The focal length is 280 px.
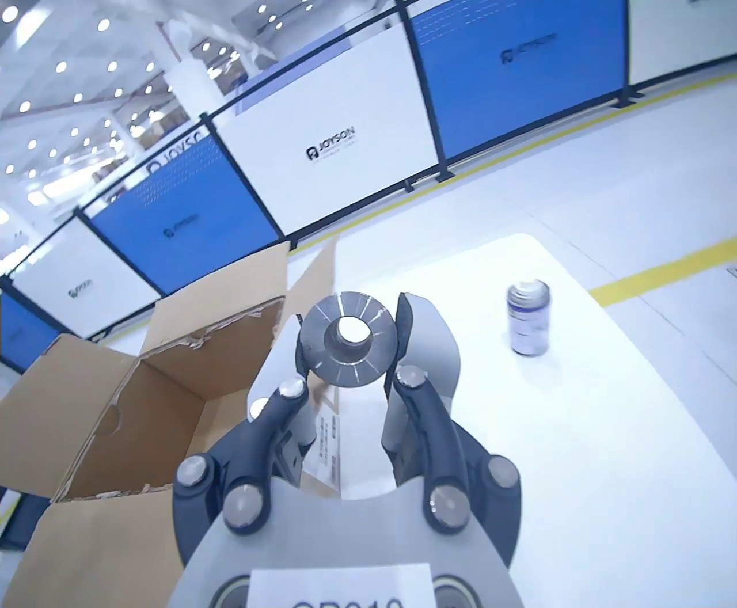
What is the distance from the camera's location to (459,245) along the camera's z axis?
1.59 meters

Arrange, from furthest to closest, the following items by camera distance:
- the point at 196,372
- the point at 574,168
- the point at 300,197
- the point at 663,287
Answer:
the point at 300,197 → the point at 574,168 → the point at 663,287 → the point at 196,372

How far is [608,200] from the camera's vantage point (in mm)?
1355

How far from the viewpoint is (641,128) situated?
1.68m

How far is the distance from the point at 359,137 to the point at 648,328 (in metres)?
2.12

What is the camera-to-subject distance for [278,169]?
88.57 inches

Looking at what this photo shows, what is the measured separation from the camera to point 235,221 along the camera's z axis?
8.117 feet

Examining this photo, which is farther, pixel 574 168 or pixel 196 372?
pixel 574 168

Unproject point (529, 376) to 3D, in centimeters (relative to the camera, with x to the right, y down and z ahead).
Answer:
(20.1, 8.8, 33.1)

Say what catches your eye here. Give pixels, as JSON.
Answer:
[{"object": "round metal disc", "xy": [368, 323]}]

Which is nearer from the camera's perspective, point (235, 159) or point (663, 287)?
point (663, 287)

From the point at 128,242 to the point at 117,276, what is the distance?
0.39 m

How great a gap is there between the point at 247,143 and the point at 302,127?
1.461 feet

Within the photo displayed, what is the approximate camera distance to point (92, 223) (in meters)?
2.36

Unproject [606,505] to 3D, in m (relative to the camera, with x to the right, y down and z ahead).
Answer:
(0.212, 0.174, 0.226)

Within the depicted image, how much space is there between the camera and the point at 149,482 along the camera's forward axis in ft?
1.34

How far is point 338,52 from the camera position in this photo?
5.961 ft

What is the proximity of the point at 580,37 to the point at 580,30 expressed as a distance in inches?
1.95
